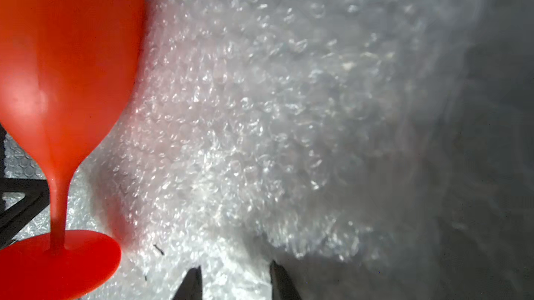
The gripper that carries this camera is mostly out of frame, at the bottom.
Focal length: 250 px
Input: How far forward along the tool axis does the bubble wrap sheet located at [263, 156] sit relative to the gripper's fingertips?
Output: 0.025 meters
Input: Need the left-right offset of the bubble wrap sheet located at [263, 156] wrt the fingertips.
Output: right: 0.008 meters
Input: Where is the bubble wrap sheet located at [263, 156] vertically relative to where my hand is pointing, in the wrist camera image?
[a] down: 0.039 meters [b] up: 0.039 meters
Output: [b] up: 0.039 meters
